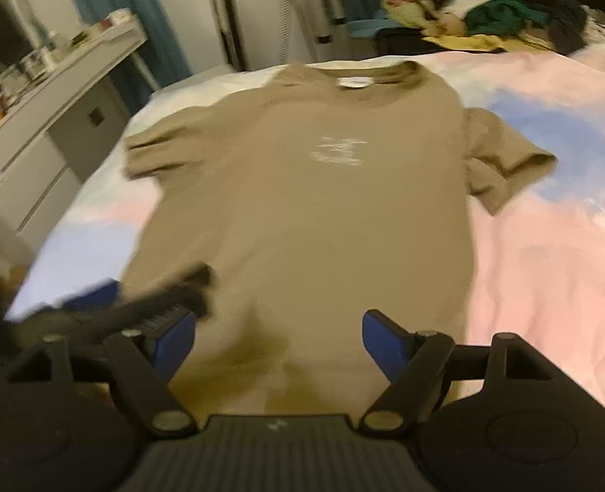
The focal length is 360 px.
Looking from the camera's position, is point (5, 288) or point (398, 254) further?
point (5, 288)

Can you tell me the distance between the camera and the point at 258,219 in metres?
0.428

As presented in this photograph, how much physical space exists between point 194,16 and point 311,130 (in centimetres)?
174.6

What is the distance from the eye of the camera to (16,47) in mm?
1163

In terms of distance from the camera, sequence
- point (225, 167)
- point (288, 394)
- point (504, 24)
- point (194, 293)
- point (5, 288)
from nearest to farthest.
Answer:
point (194, 293) → point (288, 394) → point (225, 167) → point (504, 24) → point (5, 288)

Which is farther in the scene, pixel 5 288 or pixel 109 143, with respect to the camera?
pixel 109 143

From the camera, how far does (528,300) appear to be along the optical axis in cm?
30.6

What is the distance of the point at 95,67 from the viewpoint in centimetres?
134.4

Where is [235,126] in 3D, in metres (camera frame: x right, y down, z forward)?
(-0.105, -0.191, 0.555)

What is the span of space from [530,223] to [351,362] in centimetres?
25.5

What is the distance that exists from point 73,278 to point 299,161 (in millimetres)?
371

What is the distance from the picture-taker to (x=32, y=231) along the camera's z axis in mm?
1085

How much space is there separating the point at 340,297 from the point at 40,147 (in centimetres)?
134.5

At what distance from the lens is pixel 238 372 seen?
322mm

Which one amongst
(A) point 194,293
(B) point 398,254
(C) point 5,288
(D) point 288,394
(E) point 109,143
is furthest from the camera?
(E) point 109,143

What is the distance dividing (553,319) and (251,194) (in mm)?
378

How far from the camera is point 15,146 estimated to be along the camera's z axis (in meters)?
0.992

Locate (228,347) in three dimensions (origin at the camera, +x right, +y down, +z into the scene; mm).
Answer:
(-71, 99, 341)

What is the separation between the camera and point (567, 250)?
1.058ft

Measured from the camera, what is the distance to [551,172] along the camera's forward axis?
15.16 inches

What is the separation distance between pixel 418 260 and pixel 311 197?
14.9 centimetres

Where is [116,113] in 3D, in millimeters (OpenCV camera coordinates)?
(-1175, -839, 1983)
